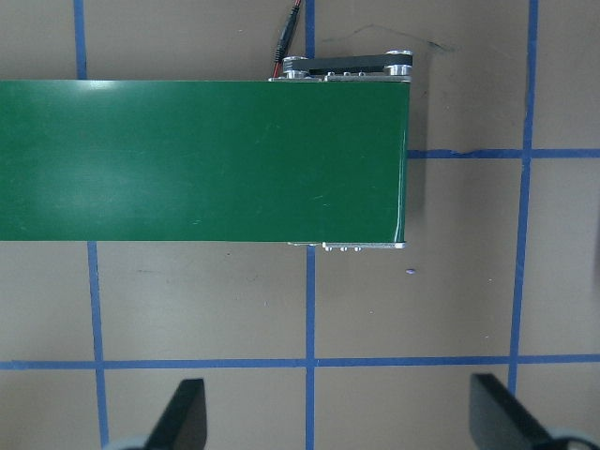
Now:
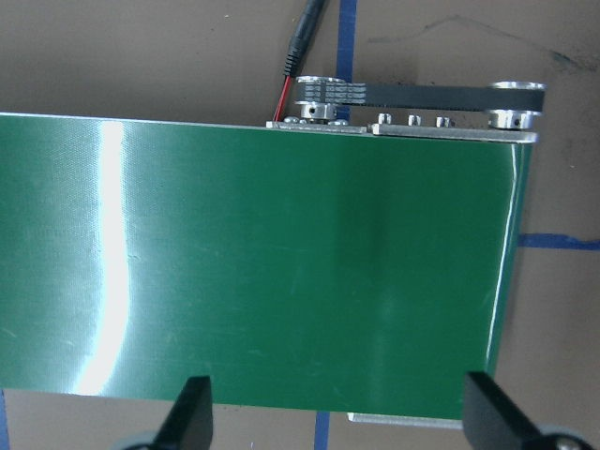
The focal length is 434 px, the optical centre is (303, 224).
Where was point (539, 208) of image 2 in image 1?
[432, 134]
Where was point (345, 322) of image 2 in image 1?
[317, 188]
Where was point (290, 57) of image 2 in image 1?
[278, 51]
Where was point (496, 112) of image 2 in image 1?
[389, 67]
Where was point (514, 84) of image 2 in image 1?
[397, 51]
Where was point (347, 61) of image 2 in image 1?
[311, 52]
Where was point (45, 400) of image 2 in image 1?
[127, 282]
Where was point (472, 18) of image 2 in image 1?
[381, 25]
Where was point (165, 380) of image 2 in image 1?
[216, 229]
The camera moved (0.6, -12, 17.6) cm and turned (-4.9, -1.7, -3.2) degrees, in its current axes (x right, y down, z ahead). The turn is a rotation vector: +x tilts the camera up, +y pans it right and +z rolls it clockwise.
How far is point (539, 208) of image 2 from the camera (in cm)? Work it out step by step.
In image 1: (432, 134)
Lens distortion: small
Corrected for the turn = (432, 134) rotated by (4.9, 1.7, 3.2) degrees = (455, 101)
Disparity in y = 101 - 208 = -107 px
Pixels from centre = 101 - 224 = -123 px
Depth = (focal length · move down - pixels from centre · move ahead) / disparity = (434 · (-12) - (-123) · 17.6) / (-107) = (-5208 - (-2164.8)) / (-107) = -3043.2 / (-107) = 28.4 cm
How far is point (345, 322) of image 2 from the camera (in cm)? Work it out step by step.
In image 1: (317, 188)
Lens distortion: small
Corrected for the turn = (317, 188) rotated by (4.9, 1.7, 3.2) degrees = (333, 151)
Disparity in y = 151 - 322 = -171 px
Pixels from centre = 151 - 224 = -73 px
Depth = (focal length · move down - pixels from centre · move ahead) / disparity = (434 · (-12) - (-73) · 17.6) / (-171) = (-5208 - (-1284.8)) / (-171) = -3923.2 / (-171) = 22.9 cm
